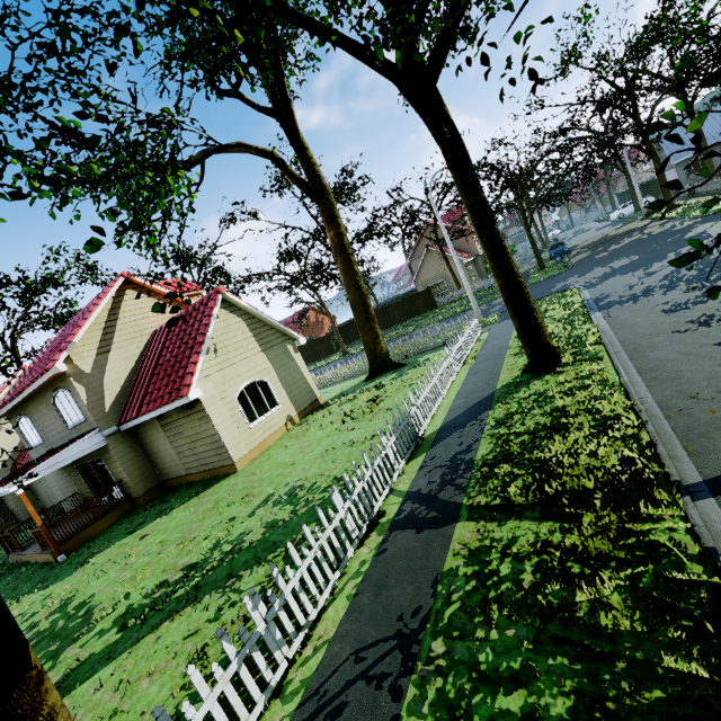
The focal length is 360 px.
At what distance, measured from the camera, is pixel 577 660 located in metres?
3.25

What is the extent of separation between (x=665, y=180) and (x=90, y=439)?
43.1m

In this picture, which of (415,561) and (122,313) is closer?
(415,561)

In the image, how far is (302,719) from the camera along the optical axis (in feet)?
12.4

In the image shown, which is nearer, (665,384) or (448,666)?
(448,666)

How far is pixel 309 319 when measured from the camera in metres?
53.8

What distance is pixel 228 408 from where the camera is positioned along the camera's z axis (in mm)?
13539

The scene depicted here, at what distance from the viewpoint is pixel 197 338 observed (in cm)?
1341

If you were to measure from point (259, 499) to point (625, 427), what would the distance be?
335 inches

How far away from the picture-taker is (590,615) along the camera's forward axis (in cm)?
350

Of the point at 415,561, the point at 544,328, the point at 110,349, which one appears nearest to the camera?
the point at 415,561

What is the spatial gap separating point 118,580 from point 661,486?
1127 cm

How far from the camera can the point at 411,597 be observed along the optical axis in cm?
461

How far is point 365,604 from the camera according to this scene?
4.84m

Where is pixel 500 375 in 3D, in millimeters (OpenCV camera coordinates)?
(4228, 458, 10867)

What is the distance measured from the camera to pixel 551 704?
3.02 metres

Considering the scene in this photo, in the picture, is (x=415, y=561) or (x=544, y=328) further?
(x=544, y=328)

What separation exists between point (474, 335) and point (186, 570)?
13.8 m

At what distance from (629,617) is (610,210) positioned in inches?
3445

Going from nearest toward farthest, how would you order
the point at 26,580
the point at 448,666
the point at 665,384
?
the point at 448,666
the point at 665,384
the point at 26,580

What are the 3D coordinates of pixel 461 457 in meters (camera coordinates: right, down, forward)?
(2.05, 1.98, 7.34)

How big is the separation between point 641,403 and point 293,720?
7.18m

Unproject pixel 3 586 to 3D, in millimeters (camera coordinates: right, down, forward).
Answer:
(-12471, 7901, 12609)
